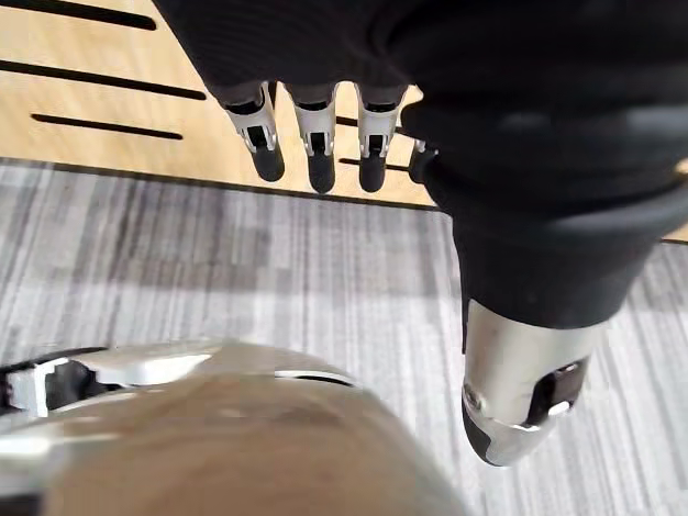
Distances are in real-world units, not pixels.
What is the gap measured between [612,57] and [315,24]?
0.05 meters

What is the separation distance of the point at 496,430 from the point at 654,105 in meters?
0.07

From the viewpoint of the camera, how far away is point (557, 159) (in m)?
0.04

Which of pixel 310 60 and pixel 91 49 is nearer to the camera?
pixel 310 60

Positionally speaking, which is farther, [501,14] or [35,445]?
[35,445]

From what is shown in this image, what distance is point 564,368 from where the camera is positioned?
0.06 meters

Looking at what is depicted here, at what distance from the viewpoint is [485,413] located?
0.241 ft

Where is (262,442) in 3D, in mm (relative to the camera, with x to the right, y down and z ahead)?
(-29, 66, 117)

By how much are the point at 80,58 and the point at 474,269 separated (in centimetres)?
26.4

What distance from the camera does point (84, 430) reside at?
11.7 cm

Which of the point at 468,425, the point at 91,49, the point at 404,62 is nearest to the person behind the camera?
the point at 404,62

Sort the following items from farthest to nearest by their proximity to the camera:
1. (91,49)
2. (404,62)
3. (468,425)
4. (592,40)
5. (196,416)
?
(91,49), (196,416), (468,425), (404,62), (592,40)

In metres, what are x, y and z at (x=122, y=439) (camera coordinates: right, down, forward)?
(-0.076, 0.062, 0.114)

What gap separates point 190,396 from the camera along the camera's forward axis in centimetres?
14.3

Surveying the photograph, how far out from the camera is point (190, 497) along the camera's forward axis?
0.09 m

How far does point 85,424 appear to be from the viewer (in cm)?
12.0

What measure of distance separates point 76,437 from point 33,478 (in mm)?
21

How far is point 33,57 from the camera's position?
20.4 centimetres

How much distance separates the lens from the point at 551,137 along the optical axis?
0.04 m

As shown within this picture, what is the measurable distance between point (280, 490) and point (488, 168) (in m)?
0.11

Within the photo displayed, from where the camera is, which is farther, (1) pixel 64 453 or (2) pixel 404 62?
(1) pixel 64 453

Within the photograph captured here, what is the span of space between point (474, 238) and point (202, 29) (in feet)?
0.23

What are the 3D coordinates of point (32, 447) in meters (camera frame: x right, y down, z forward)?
(-0.096, 0.059, 0.102)
